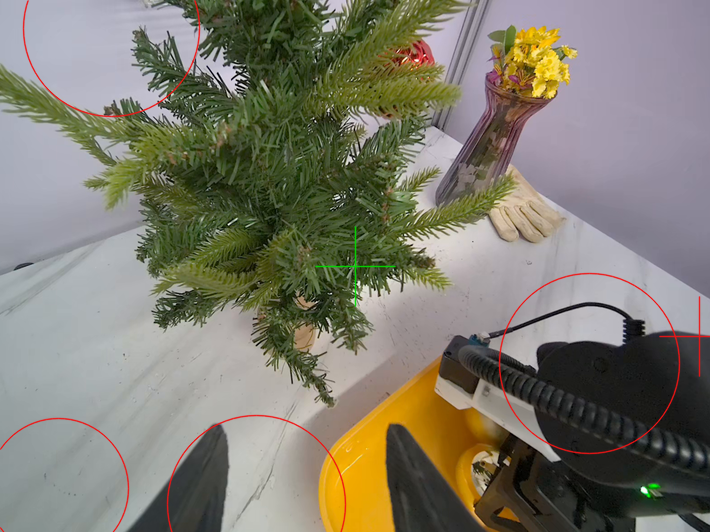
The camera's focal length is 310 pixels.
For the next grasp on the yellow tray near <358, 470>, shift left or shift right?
right
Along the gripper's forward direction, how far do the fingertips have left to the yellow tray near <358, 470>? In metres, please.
0.137 metres
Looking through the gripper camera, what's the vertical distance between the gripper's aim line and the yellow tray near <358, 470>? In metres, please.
0.240 metres down
